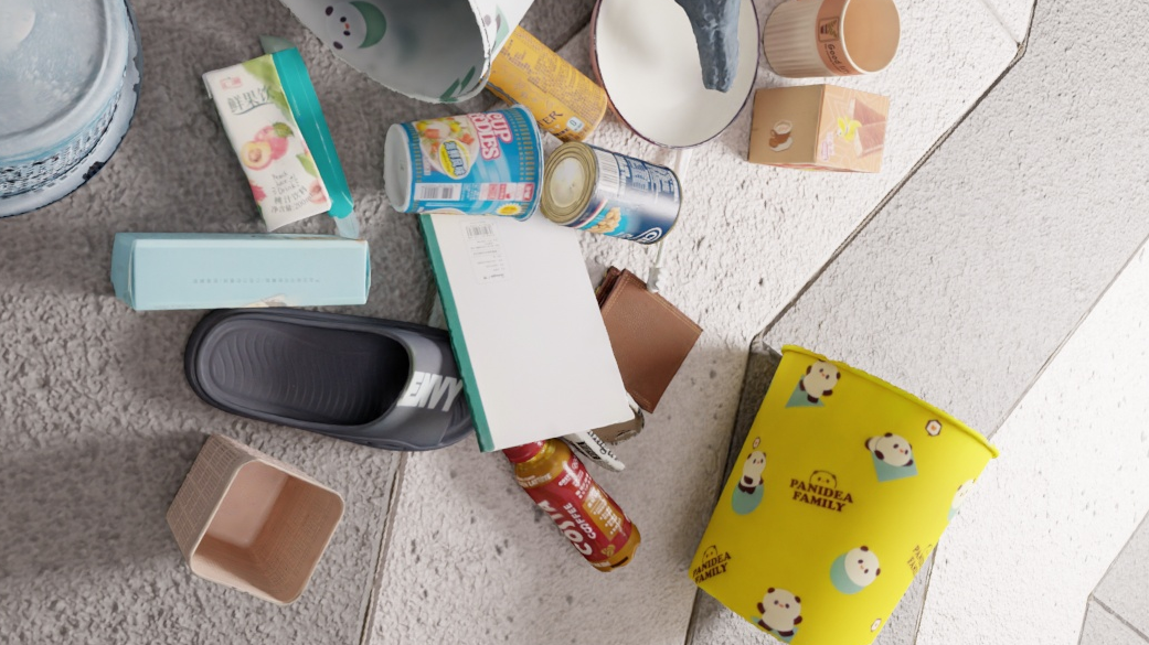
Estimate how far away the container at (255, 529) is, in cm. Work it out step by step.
Opposite edges: (178, 489), (320, 560)
True span ≈ 11.9 cm
Span in the image = √((320 − 178)² + (560 − 489)²) = 159 px
Focal length ≈ 1010 px
Distance = focal length × true span ÷ span in the image = 1010 × 11.9 ÷ 159 = 75.6 cm
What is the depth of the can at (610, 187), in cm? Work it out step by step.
Opposite edges: (542, 176), (680, 211)
True span ≈ 12.5 cm
Span in the image = √((680 − 542)² + (211 − 176)²) = 142 px
Distance = focal length × true span ÷ span in the image = 1010 × 12.5 ÷ 142 = 88.9 cm
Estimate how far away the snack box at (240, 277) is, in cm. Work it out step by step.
Opposite edges: (110, 274), (371, 274)
True span ≈ 19.4 cm
Span in the image = 371 − 110 = 261 px
Distance = focal length × true span ÷ span in the image = 1010 × 19.4 ÷ 261 = 75.1 cm
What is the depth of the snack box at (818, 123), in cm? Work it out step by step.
Opposite edges: (751, 120), (885, 133)
True span ≈ 13.5 cm
Span in the image = √((885 − 751)² + (133 − 120)²) = 135 px
Distance = focal length × true span ÷ span in the image = 1010 × 13.5 ÷ 135 = 101.0 cm
